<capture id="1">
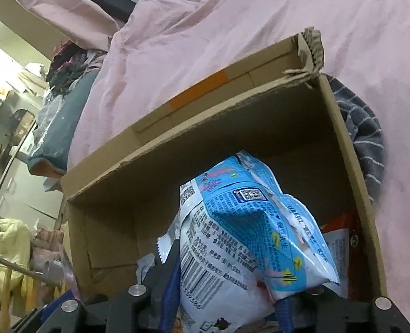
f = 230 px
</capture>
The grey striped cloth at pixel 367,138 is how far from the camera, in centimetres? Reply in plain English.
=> It's about 17.6 cm away.
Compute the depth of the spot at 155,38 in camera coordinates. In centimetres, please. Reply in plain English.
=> I'd estimate 75.0 cm.
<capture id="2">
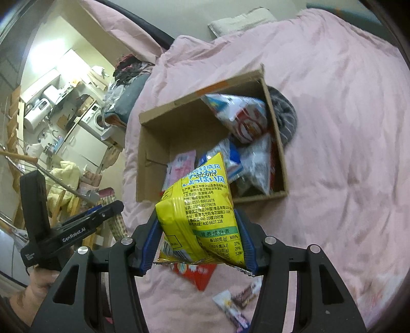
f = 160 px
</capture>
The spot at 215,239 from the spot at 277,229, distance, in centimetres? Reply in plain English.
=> approx 18.4 cm
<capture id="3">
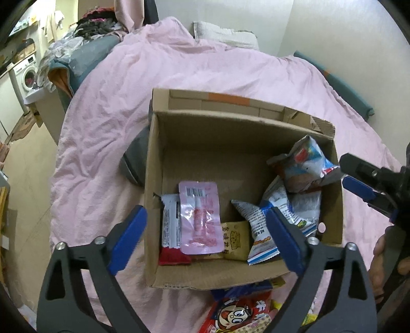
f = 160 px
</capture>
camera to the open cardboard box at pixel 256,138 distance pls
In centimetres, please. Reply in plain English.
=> It's roughly 21.6 cm from the lens.
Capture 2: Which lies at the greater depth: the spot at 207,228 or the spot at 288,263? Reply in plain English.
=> The spot at 207,228 sits farther back.
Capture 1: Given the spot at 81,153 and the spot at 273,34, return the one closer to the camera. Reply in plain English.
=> It's the spot at 273,34.
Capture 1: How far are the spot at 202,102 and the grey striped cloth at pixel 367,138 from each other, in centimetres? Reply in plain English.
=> I'd say 21.8 cm.
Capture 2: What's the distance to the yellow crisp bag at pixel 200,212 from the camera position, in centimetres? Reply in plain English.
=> 9.0 cm, roughly.
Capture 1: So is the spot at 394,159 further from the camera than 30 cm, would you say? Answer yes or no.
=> No
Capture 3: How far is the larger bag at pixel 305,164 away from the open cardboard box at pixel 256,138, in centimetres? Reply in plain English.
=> I get 7.9 cm.
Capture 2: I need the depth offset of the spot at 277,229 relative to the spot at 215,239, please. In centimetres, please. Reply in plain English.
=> 13.2 cm, approximately.
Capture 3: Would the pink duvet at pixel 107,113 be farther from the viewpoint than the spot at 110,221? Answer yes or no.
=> Yes
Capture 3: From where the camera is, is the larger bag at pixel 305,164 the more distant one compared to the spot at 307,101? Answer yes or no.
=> No
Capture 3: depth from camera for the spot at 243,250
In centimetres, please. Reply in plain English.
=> Looks like 19.2 cm.
